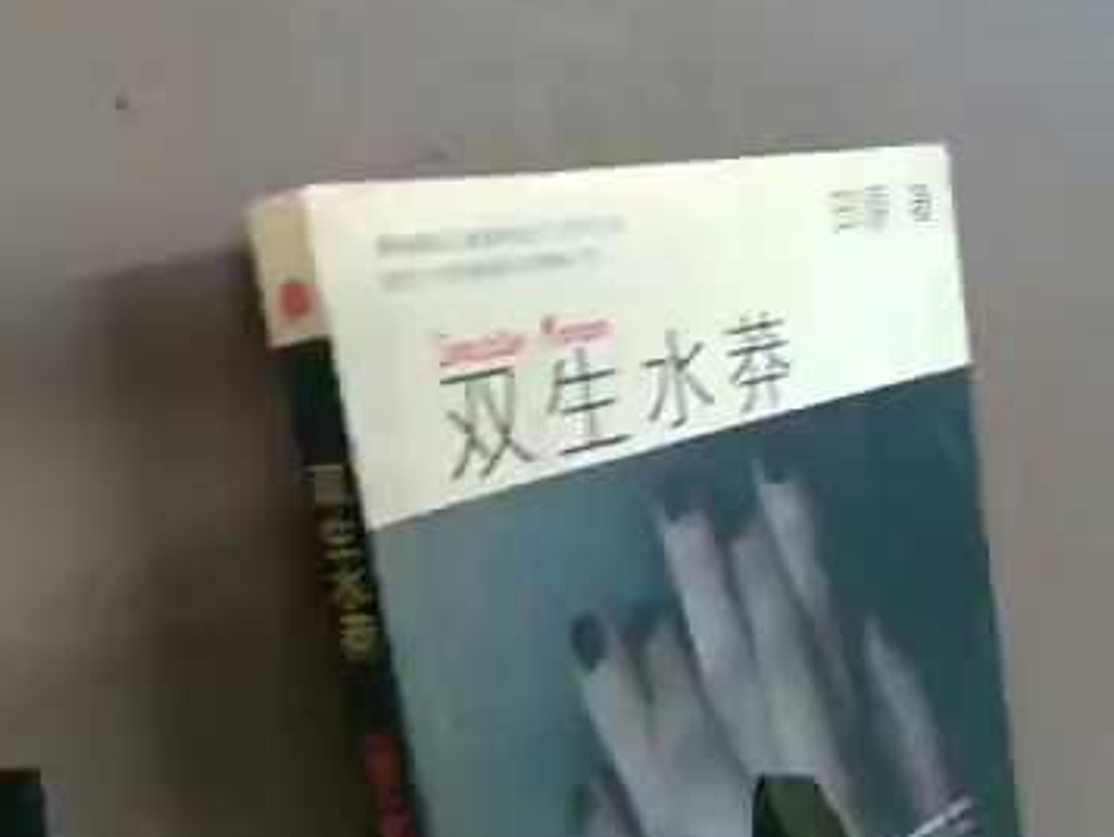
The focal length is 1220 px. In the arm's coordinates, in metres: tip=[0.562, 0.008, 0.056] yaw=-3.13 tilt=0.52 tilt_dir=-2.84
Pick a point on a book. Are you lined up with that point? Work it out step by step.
Book: pixel (635, 423)
Going straight down, the gripper lands at: (265, 702)
Gap right in the image ≈ 0.058 m
Gap up in the image ≈ 0.048 m
Image right, in the arm's axes = (cos(yaw), sin(yaw)) = (cos(-3.13), sin(-3.13)) = (-1.000, -0.012)
Image up, in the arm's axes = (-sin(yaw), cos(yaw)) = (0.012, -1.000)
Move = gap right × image right + gap up × image up = 0.058 × (-1.000, -0.012) + 0.048 × (0.012, -1.000) = (-0.057, -0.049) m
Goal = tip + move = (0.562, 0.008) + (-0.057, -0.049) = (0.505, -0.041) m
Length of the move = √((-0.057)² + (-0.049)²) = 0.075 m
Lined up (within 0.02 m)? 0.075 ≥ 0.02, so no
